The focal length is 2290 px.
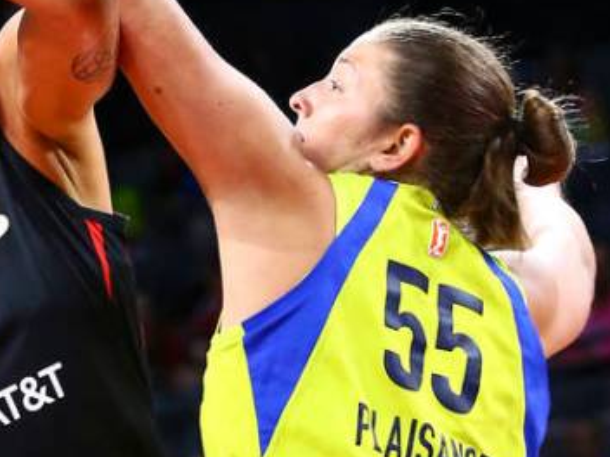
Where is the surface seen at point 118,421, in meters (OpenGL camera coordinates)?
(-0.30, -0.31, -3.68)

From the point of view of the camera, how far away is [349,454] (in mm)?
3156

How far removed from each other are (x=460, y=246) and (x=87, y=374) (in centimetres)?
68

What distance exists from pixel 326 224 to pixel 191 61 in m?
0.30

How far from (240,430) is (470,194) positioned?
558 millimetres

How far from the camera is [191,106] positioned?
319 centimetres

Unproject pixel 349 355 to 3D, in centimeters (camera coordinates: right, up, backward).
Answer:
(6, -17, -318)

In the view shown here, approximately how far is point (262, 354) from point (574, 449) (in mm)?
7625

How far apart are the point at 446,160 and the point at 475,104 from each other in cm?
9

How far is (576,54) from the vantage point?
15.3 meters

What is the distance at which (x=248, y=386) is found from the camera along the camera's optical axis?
3198mm

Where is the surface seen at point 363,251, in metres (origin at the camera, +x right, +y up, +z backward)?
(0.08, -0.03, -3.21)

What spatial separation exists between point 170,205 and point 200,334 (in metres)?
2.25

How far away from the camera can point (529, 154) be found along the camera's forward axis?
3.62 metres

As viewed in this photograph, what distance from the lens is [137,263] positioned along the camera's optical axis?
563 inches

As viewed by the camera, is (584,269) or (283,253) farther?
(584,269)

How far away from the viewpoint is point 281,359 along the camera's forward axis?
3.19 metres

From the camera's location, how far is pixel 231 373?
3.21 metres

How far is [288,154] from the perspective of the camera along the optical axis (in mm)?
3191
